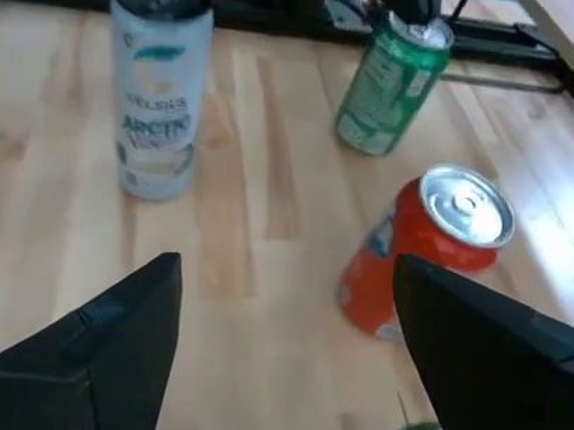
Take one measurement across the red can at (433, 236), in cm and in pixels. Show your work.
Actual size ~ 12.6 cm
Opposite edges: (344, 308), (495, 188)
Apparent size = sqrt((495 - 344)**2 + (308 - 188)**2) = 193 px
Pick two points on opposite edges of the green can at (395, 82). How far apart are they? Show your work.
Actual size ~ 6.0 cm
Opposite edges: (360, 64), (425, 97)
Apparent size = sqrt((425 - 360)**2 + (97 - 64)**2) = 73 px
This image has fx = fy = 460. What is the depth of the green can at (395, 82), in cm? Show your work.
Distance = focal length * actual size / apparent size = 460 * 6.0 / 73 = 37.8 cm
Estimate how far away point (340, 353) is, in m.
0.31
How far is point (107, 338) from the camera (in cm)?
6.6
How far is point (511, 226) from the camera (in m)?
0.24
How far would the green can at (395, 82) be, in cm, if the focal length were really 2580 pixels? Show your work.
Distance = focal length * actual size / apparent size = 2580 * 6.0 / 73 = 212.1 cm
